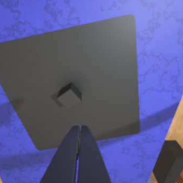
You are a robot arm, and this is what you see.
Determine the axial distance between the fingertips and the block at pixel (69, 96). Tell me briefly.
Approx. 20.4 centimetres.
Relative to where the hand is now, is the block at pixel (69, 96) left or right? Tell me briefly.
Looks like left.
